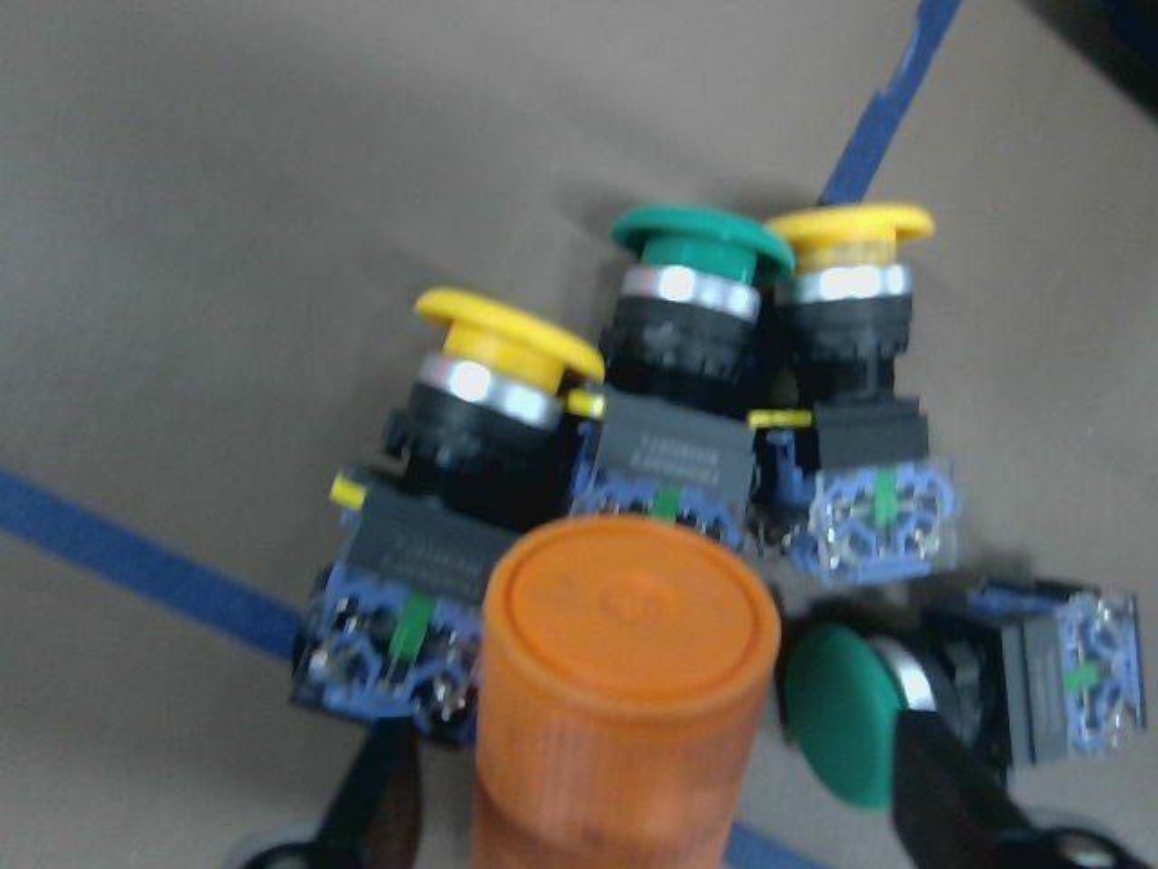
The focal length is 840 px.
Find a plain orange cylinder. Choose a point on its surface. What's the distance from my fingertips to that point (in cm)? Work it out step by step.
Where the fingertips would meet: pixel (649, 738), depth ≈ 16.0 cm
Plain orange cylinder: pixel (634, 634), depth ≈ 12.4 cm
Forward = object depth - fingertip depth = 12.4 - 16.0 = -3.6 cm
Right of the fingertips ≈ -0.5 cm
Down from the fingertips ≈ -2.8 cm
Total distance = √(forward² + right² + down²) = √((-3.6)² + (-0.5)² + (-2.8)²) = 4.6 cm
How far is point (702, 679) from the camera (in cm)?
12.0
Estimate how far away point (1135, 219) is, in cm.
23.1
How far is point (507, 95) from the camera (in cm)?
18.4
